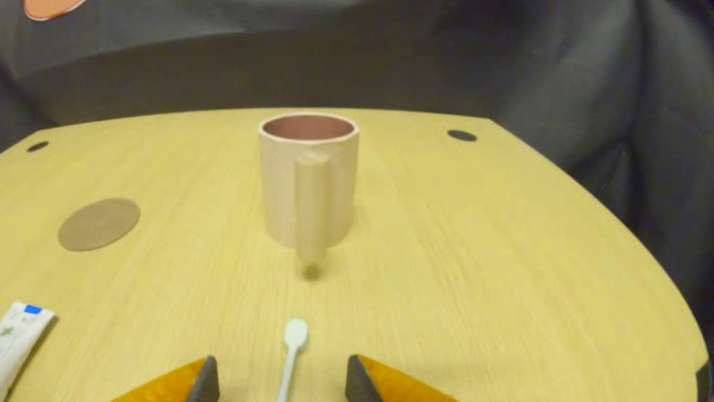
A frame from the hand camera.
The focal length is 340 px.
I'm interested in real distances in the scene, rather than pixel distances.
Between the point at 413,350 and the point at 266,332, the distance is 101 mm.
The distance from the camera to the point at 266,332 is 201 mm.
Measured from the camera, the point at 382,335 is 210 mm away.
From the look of it, the point at 279,78 is 613 mm from the camera.
